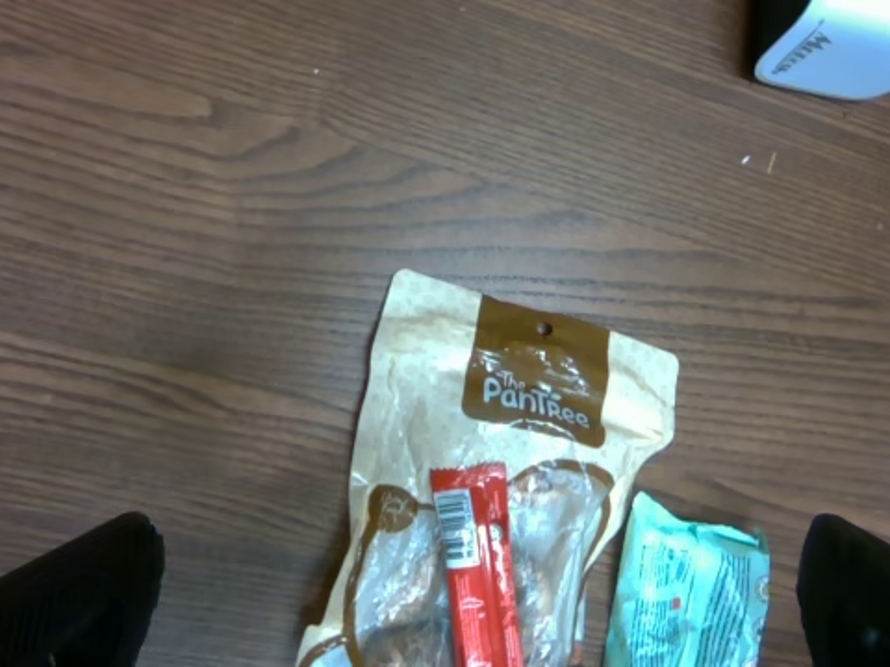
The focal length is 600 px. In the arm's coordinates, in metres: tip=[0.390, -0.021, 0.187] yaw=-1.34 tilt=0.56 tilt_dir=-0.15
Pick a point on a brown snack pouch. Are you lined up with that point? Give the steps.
Brown snack pouch: pixel (516, 445)
Going straight down, the gripper lands at: (379, 434)
Offset right in the image ≈ 0.059 m
Offset up in the image ≈ -0.005 m
Image right, in the arm's axes = (cos(yaw), sin(yaw)) = (cos(-1.34), sin(-1.34)) = (0.229, -0.973)
Image up, in the arm's axes = (-sin(yaw), cos(yaw)) = (0.973, 0.229)
Move = offset right × image right + offset up × image up = 0.059 × (0.229, -0.973) + (-0.005) × (0.973, 0.229) = (0.009, -0.059) m
Target = tip + move = (0.390, -0.021) + (0.009, -0.059) = (0.399, -0.080) m
Length of the move = √(0.009² + (-0.059)²) = 0.060 m
Lined up (within 0.02 m)? 0.060 ≥ 0.02, so no
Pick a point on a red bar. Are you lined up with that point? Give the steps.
Red bar: pixel (479, 567)
Going straight down, the gripper lands at: (379, 434)
Offset right in the image ≈ 0.042 m
Offset up in the image ≈ -0.056 m
Image right, in the arm's axes = (cos(yaw), sin(yaw)) = (cos(-1.34), sin(-1.34)) = (0.229, -0.973)
Image up, in the arm's axes = (-sin(yaw), cos(yaw)) = (0.973, 0.229)
Move = offset right × image right + offset up × image up = 0.042 × (0.229, -0.973) + (-0.056) × (0.973, 0.229) = (-0.045, -0.054) m
Target = tip + move = (0.390, -0.021) + (-0.045, -0.054) = (0.345, -0.075) m
Length of the move = √((-0.045)² + (-0.054)²) = 0.070 m
Lined up (within 0.02 m)? 0.070 ≥ 0.02, so no
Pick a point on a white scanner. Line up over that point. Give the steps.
White scanner: pixel (859, 37)
Going straight down, the gripper lands at: (379, 434)
Offset right in the image ≈ 0.225 m
Offset up in the image ≈ 0.195 m
Image right, in the arm's axes = (cos(yaw), sin(yaw)) = (cos(-1.34), sin(-1.34)) = (0.229, -0.973)
Image up, in the arm's axes = (-sin(yaw), cos(yaw)) = (0.973, 0.229)
Move = offset right × image right + offset up × image up = 0.225 × (0.229, -0.973) + 0.195 × (0.973, 0.229) = (0.241, -0.174) m
Target = tip + move = (0.390, -0.021) + (0.241, -0.174) = (0.631, -0.195) m
Length of the move = √(0.241² + (-0.174)²) = 0.297 m
Lined up to begin with (within 0.02 m)? 0.297 ≥ 0.02, so no
